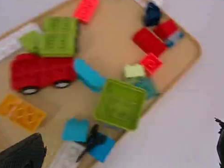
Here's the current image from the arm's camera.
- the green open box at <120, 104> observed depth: 27.7 cm
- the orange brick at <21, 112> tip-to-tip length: 6.4 cm
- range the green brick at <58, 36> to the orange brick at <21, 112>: 12.9 cm
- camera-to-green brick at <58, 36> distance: 29.3 cm
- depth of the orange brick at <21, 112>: 25.2 cm
